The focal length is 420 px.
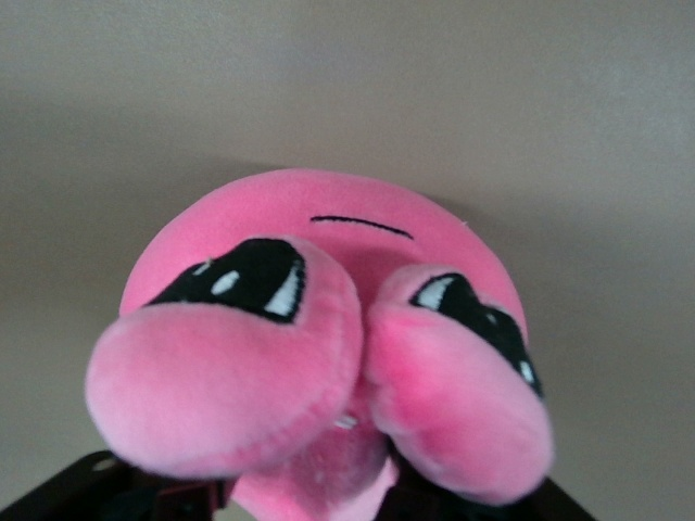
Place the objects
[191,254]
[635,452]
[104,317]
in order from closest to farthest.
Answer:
[191,254] → [104,317] → [635,452]

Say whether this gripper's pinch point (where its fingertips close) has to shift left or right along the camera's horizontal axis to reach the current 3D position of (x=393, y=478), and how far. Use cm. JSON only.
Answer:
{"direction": "right", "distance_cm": 2.6}

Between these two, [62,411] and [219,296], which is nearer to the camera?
[219,296]

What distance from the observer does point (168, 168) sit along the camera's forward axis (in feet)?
0.765

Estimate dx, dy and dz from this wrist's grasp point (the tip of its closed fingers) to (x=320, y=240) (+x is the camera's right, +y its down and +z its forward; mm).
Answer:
(-2, -69, 16)

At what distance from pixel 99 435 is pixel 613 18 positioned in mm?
401

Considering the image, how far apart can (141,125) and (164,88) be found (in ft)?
0.079

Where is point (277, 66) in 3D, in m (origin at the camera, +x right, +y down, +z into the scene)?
(-0.037, -0.100, 0.214)

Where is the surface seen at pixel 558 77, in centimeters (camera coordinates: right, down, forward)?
(10.6, -9.4, 21.2)

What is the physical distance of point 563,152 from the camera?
0.736 ft

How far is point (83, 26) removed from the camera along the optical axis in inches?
8.30

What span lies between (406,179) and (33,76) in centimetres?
20.5

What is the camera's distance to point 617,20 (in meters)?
0.203

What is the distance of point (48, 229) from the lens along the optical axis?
247 mm

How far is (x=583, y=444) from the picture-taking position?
0.287 metres

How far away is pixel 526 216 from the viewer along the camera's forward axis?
0.236m

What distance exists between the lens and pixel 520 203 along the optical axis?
0.234 m

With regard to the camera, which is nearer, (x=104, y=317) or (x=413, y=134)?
(x=413, y=134)

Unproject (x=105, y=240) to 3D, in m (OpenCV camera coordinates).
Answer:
(-0.145, -0.013, 0.248)

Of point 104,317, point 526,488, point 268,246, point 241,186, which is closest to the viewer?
point 526,488

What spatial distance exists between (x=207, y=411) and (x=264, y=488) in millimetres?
71

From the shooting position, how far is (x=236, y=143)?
8.96 inches

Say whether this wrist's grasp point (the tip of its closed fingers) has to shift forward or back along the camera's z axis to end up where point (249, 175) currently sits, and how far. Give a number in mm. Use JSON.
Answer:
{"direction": "forward", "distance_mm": 69}

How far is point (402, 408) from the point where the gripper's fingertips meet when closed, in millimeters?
64

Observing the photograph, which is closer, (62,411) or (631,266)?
(631,266)

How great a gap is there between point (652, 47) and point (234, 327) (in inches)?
9.42

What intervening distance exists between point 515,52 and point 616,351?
19.0 centimetres
